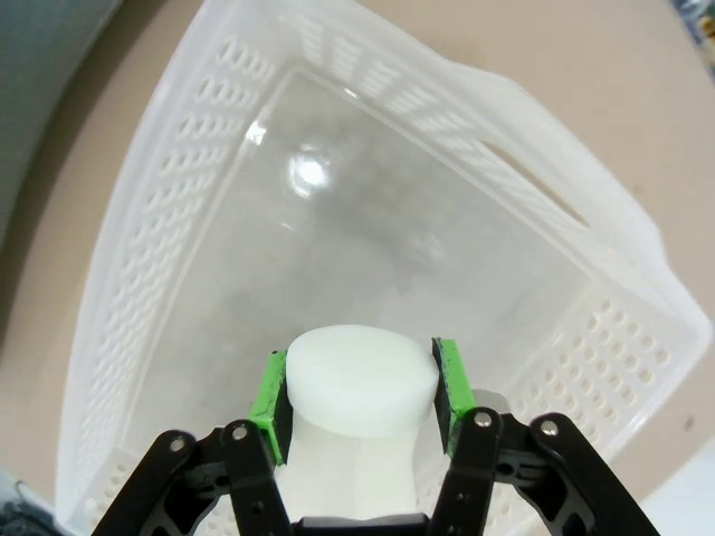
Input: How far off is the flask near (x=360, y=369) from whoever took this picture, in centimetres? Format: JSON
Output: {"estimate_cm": 12.5}
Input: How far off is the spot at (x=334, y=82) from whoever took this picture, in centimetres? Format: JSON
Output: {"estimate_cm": 15.1}
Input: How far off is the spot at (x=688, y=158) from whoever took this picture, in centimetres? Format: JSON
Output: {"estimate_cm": 17.0}
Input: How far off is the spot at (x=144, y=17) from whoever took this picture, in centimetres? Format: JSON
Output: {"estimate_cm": 13.5}
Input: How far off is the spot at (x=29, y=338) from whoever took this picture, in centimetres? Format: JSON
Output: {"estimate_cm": 19.6}
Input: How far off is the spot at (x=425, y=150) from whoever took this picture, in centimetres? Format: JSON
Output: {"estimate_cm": 16.6}
